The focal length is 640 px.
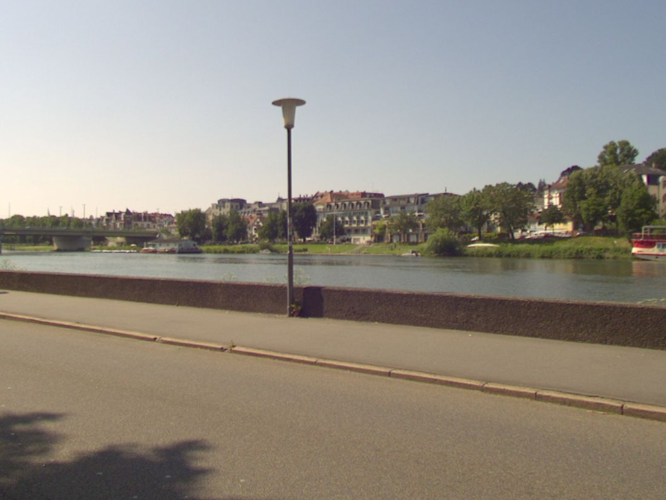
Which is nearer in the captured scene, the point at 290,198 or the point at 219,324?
the point at 219,324

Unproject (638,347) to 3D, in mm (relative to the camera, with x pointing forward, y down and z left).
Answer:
(8703, 1189, -3858)

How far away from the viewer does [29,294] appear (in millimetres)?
17735

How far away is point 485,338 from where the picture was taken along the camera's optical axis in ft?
30.7

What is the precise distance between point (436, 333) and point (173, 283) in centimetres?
662

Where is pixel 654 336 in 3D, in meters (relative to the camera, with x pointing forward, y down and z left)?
(8.63, 1.05, -4.02)

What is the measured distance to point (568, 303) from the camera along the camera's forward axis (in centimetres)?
917

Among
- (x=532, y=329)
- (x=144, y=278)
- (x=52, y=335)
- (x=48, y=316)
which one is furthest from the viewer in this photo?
(x=144, y=278)

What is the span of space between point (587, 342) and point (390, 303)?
10.0 feet

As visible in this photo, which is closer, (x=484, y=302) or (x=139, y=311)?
(x=484, y=302)

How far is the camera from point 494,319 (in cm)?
984

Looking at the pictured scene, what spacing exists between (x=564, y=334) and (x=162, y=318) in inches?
274

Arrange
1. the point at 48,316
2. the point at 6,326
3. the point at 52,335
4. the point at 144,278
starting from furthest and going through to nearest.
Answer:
the point at 144,278, the point at 48,316, the point at 6,326, the point at 52,335

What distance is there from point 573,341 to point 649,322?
95cm

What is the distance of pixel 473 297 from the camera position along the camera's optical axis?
10.0 m

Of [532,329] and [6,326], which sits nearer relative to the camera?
[532,329]

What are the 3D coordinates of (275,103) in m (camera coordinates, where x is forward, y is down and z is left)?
(11.99, -2.70, 1.10)

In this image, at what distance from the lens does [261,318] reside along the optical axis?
39.6 feet

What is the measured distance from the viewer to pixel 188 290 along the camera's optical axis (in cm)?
1382

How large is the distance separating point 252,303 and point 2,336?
180 inches

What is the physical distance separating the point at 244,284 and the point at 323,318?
2.08 meters

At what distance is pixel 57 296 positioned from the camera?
55.5ft

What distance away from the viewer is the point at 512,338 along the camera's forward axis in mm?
9345
